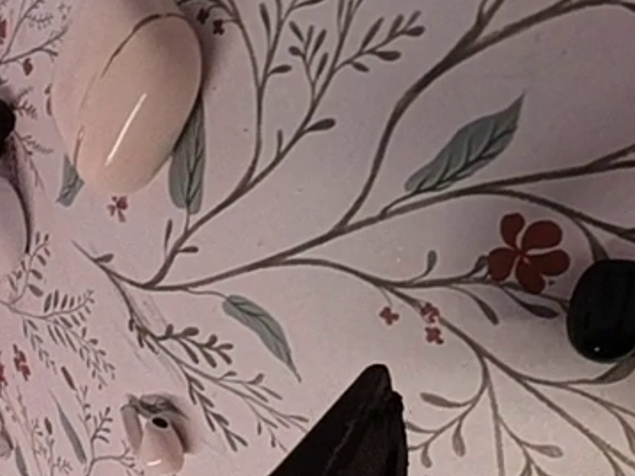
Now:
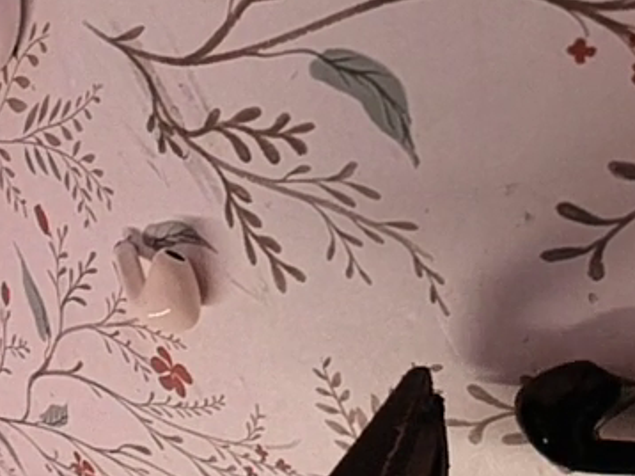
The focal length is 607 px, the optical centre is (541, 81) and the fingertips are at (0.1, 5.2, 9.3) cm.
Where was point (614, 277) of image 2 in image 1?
[439, 467]
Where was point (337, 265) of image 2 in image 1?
[265, 438]
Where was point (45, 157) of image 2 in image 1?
[63, 334]
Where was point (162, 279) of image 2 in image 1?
[151, 441]
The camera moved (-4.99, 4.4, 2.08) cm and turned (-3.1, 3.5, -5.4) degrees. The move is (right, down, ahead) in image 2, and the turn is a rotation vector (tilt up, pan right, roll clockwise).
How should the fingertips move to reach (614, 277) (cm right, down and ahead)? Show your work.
Same point in image 1: (439, 467)
Lens distortion: too large to triangulate
Depth ≈ 9.7 cm
Right of the camera ≈ 1.2 cm
Down from the camera ≈ 3.3 cm
From the fingertips = (right, down, depth) - fingertips = (1.2, 3.3, 9.7) - (0.1, 5.2, 9.3) = (1.1, -1.9, 0.4) cm
Between the fingers? maybe
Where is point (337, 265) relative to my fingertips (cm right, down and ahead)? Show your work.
Same point in image 1: (265, 438)
Lens distortion: too large to triangulate
Depth ≈ 10.8 cm
Right of the camera ≈ -3.9 cm
Down from the camera ≈ 3.5 cm
From the fingertips = (right, down, depth) - fingertips = (-3.9, 3.5, 10.8) - (0.1, 5.2, 9.3) = (-4.0, -1.7, 1.5) cm
Between the fingers? no
